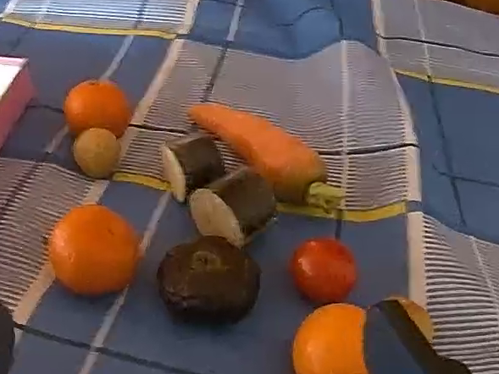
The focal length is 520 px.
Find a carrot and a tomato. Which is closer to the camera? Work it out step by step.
Carrot: at (271, 151), depth ≈ 27.0 cm
Tomato: at (323, 262), depth ≈ 21.5 cm
Depths: 21.5 < 27.0
Answer: tomato
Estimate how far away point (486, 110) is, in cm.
33.0
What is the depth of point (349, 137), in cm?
30.0
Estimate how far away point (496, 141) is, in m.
0.306
